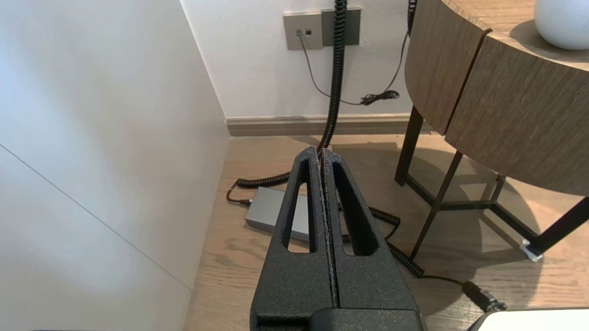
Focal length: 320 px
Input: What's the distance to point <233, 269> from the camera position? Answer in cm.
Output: 85.3 centimeters
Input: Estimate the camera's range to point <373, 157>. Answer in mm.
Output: 1042 millimeters
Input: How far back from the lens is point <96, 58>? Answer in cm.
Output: 48.5 centimeters
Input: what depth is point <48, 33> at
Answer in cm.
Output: 40.5 centimeters
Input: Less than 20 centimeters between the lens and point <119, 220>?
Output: nope
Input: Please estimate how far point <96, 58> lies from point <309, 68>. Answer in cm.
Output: 50.1 centimeters
